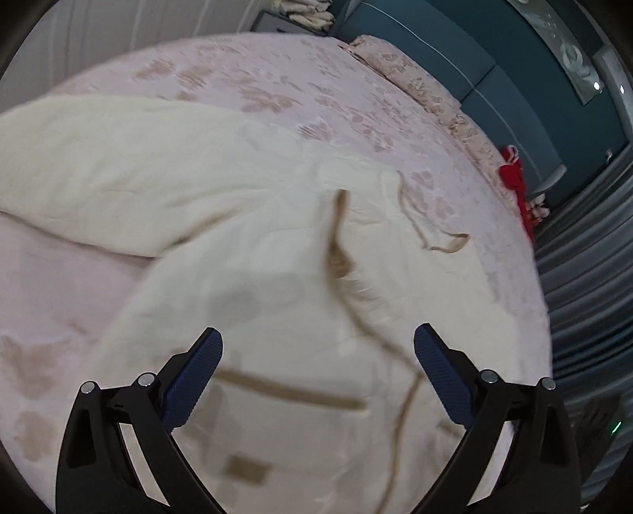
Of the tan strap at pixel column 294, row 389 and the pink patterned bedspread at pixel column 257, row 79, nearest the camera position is the tan strap.
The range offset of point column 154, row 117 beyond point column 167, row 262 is 1.4 inches.
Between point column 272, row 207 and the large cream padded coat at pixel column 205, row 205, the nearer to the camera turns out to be the large cream padded coat at pixel column 205, row 205.
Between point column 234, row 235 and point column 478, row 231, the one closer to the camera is point column 234, row 235.
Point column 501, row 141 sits 44.8 inches from the camera.
